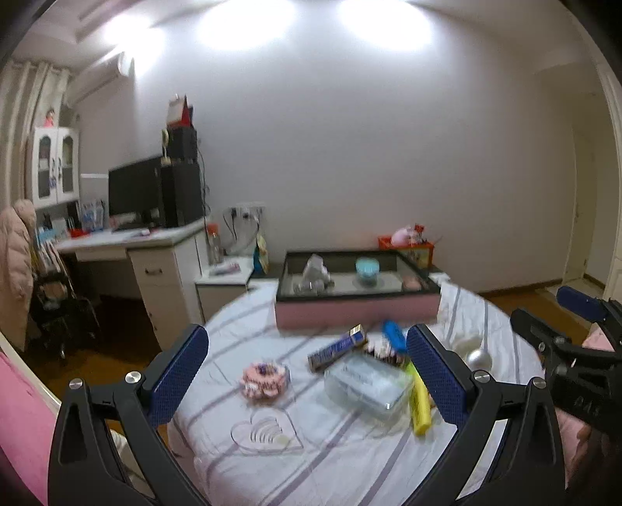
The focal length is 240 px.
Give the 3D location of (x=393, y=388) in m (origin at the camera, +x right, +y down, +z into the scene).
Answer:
(0.089, 0.132, 0.202)

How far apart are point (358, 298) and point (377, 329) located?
0.061 m

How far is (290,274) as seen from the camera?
56.2 cm

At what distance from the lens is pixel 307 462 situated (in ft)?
0.497

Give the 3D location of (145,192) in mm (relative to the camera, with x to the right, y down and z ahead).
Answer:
(-1018, -408, 1252)

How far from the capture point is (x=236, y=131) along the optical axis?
1.311 metres

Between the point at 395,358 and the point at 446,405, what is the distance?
0.202m

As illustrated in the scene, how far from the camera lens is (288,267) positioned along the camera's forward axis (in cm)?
56.5

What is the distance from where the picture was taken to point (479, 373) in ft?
0.199

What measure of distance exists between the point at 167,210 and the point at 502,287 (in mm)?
2671

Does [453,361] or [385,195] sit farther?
[385,195]

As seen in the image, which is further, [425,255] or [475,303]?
[425,255]

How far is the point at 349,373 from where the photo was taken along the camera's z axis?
230 millimetres

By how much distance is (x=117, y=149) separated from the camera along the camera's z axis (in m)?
1.309

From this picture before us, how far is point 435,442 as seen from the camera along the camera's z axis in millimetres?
149

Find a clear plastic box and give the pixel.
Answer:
(366, 383)

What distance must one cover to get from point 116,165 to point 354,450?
2134 mm

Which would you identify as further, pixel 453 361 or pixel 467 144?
pixel 467 144

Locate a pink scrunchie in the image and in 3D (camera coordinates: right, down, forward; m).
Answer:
(265, 378), at (-0.043, 0.133, 0.235)
